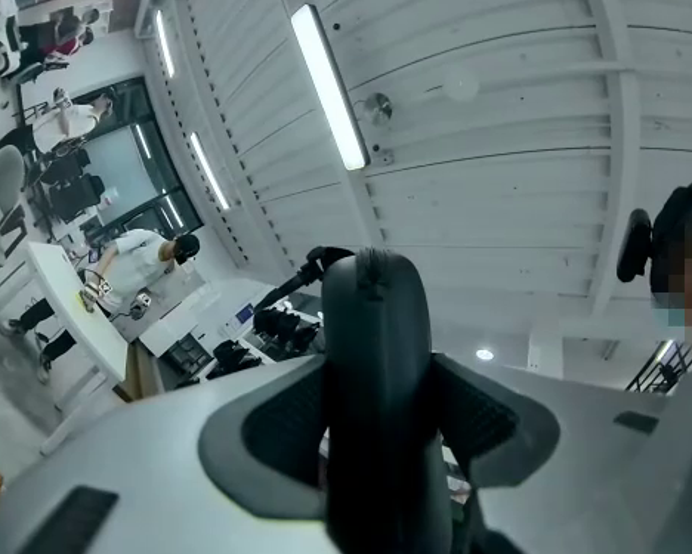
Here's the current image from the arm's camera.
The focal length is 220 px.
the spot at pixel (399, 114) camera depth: 52 in.
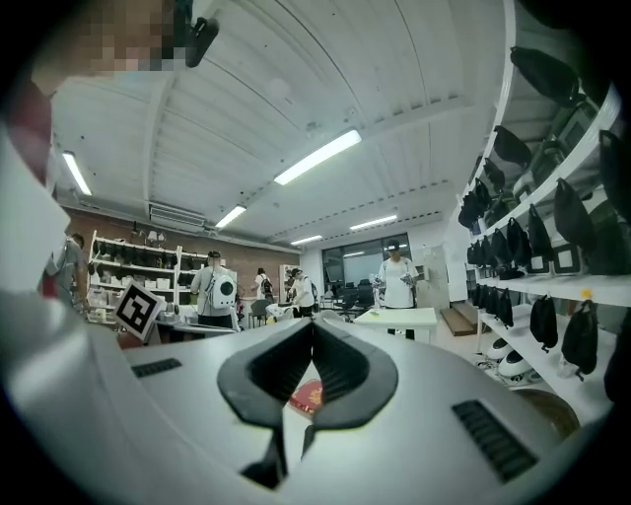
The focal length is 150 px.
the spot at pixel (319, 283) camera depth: 209 in.
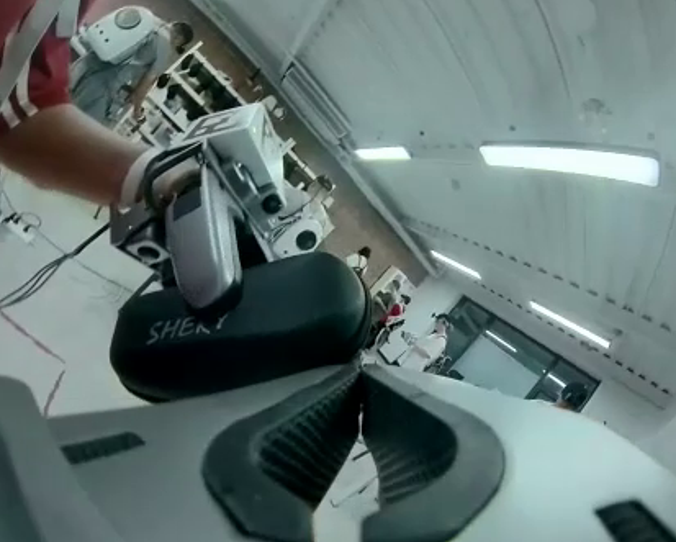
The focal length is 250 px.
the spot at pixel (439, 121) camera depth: 83 in.
